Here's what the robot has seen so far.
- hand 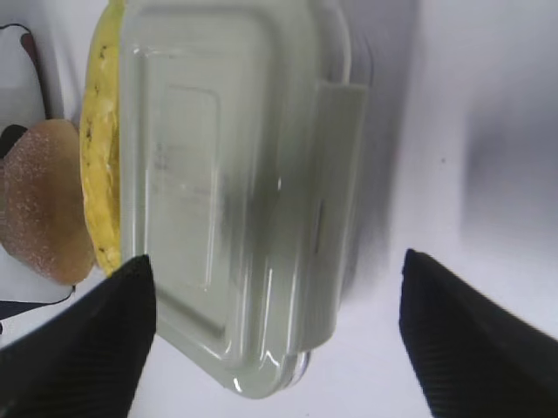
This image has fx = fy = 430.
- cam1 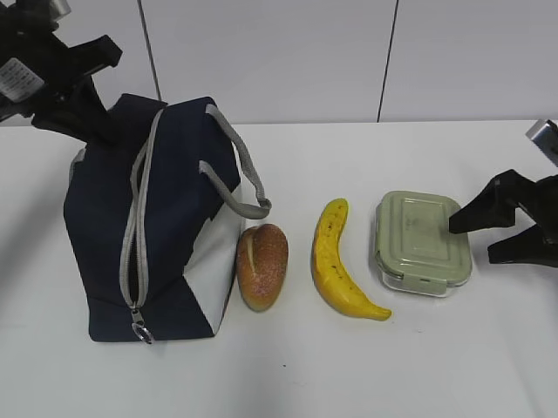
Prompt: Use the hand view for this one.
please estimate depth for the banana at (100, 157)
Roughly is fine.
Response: Around 9 inches.

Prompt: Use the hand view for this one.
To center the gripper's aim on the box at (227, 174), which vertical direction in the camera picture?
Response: That's a move up.

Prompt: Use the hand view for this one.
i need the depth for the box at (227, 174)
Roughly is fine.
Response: About 5 inches.

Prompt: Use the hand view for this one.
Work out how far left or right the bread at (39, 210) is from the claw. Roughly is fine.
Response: About 6 inches left, I think.

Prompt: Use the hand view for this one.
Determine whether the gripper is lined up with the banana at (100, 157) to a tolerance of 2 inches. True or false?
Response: False.

